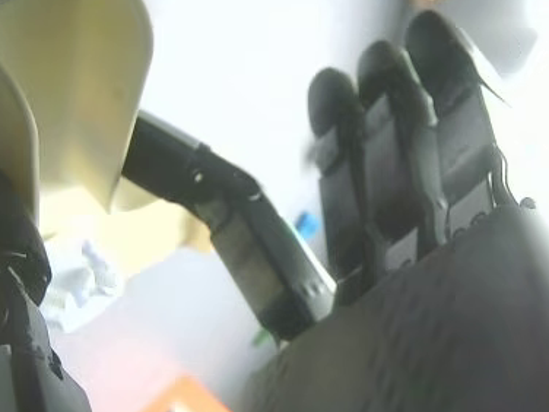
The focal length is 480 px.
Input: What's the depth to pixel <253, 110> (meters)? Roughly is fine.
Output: 0.28 meters
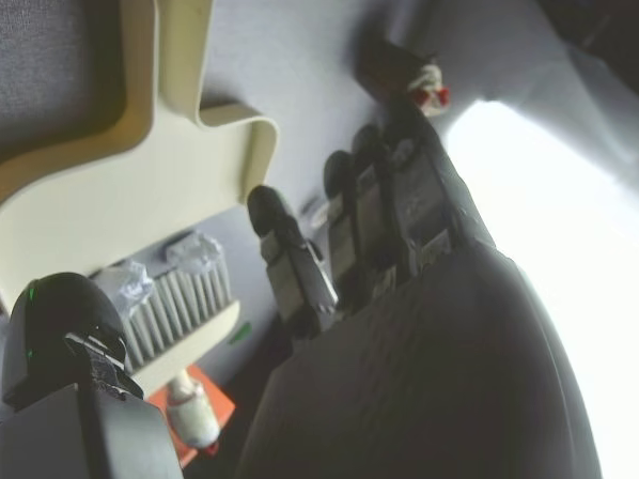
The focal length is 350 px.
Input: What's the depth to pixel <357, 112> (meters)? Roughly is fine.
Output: 0.38 meters
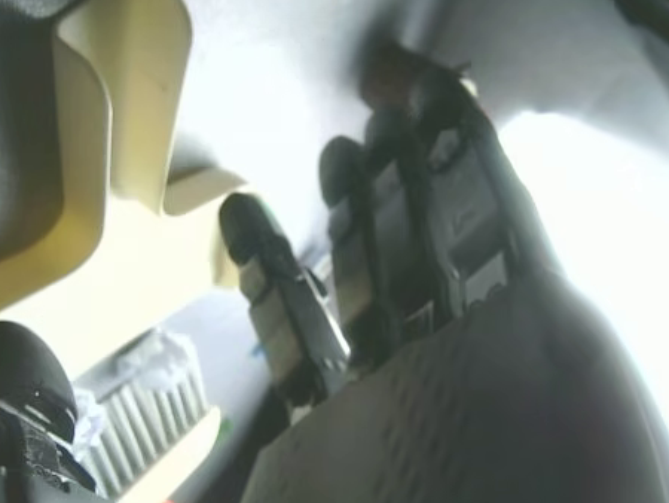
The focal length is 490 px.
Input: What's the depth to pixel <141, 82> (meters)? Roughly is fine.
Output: 0.15 meters
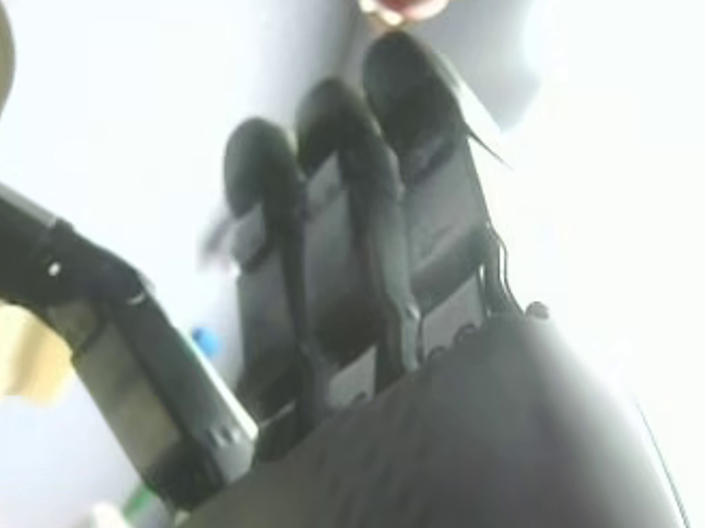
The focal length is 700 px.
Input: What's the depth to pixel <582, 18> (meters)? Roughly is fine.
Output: 0.32 meters
